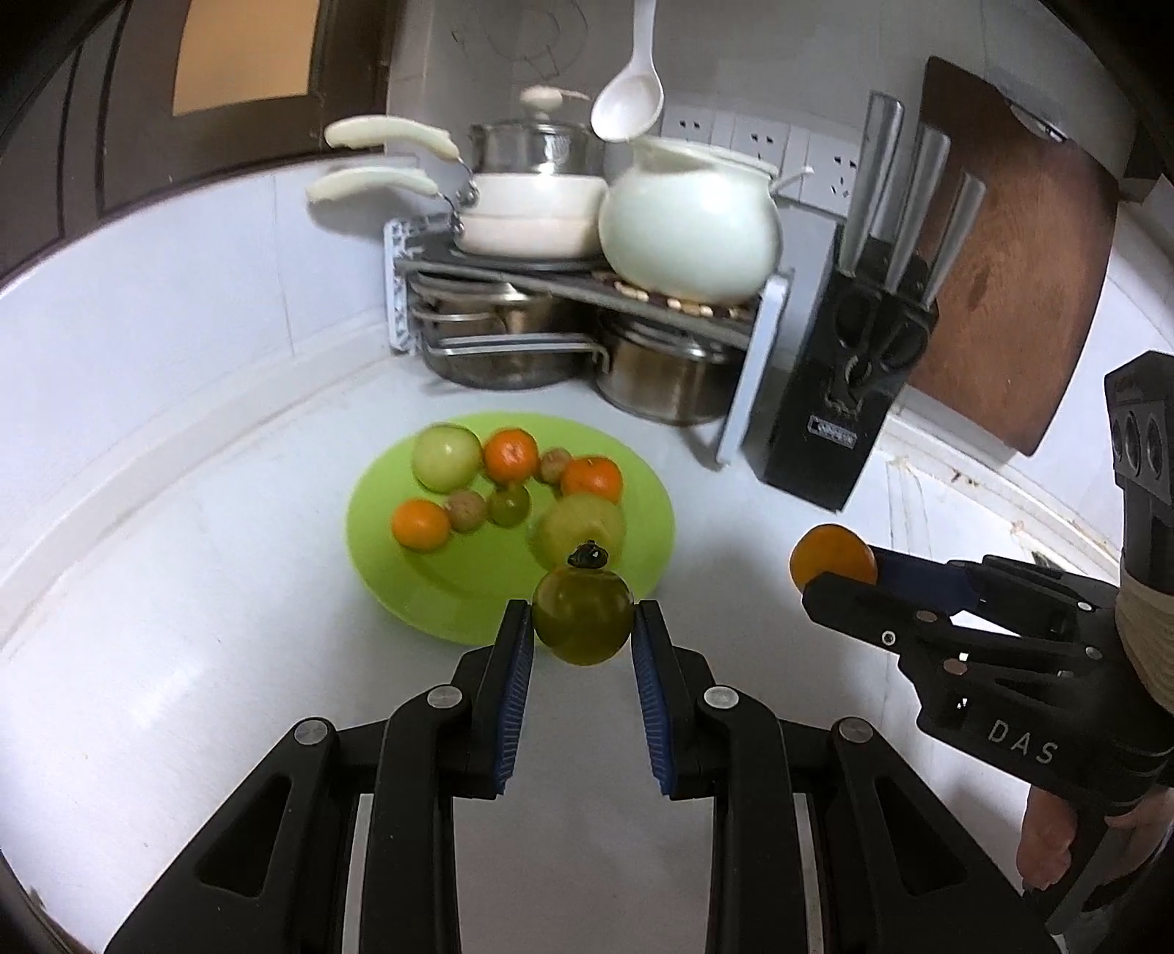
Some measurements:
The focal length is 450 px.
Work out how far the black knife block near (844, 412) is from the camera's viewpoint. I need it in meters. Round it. That's 0.32 m.
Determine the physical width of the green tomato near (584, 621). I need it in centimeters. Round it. Around 3 cm, I'd say.
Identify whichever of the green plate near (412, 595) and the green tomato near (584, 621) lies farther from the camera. The green plate, it's more distant.
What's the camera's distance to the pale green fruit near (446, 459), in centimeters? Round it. I'd estimate 30 cm.
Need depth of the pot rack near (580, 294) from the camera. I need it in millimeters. Around 343 mm.
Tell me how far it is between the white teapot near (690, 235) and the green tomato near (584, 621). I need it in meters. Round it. 0.29 m
